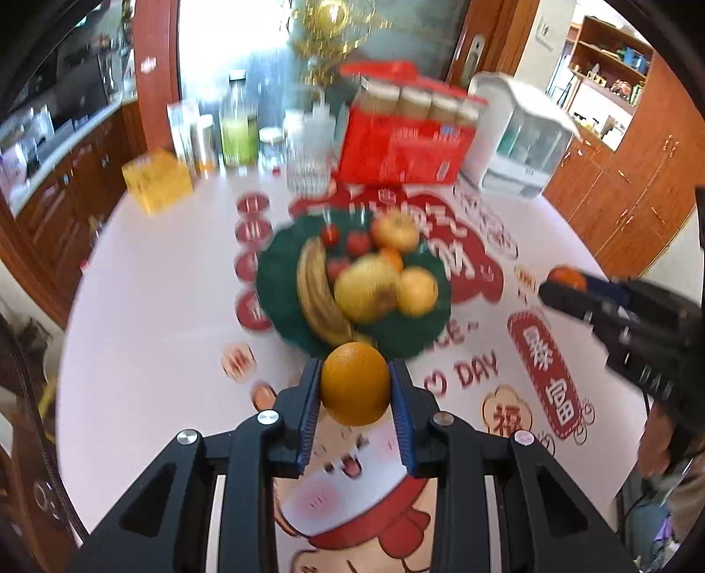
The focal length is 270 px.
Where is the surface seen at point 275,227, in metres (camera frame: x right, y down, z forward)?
(-0.113, -0.088, 0.387)

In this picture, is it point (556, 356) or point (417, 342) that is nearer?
point (417, 342)

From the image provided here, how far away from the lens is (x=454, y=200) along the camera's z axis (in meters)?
0.526

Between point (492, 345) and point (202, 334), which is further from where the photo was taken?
point (492, 345)

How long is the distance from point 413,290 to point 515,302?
21.4 cm

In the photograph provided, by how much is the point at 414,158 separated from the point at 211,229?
14.73 inches

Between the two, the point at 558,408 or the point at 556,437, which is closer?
the point at 556,437

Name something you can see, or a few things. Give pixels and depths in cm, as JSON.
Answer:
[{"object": "banana", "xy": [317, 292], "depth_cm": 28.3}, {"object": "printed tablecloth", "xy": [145, 318], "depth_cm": 26.4}, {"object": "red box", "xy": [406, 145], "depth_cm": 42.8}, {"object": "green plate", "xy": [275, 282], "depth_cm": 30.6}, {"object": "large yellow pear", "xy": [365, 289], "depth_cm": 25.9}]

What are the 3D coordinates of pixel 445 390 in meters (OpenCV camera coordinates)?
(0.105, 0.116, 0.277)

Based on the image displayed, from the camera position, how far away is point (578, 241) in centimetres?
58.4

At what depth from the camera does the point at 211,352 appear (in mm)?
260

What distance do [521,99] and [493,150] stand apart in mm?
140

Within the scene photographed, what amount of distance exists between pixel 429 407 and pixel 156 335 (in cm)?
30.9

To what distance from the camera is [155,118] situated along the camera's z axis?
14.48 inches

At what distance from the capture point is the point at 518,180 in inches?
21.12

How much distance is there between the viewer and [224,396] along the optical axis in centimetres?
23.4

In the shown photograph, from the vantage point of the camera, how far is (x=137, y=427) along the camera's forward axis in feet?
0.617

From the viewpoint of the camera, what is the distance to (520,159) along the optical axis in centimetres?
49.2
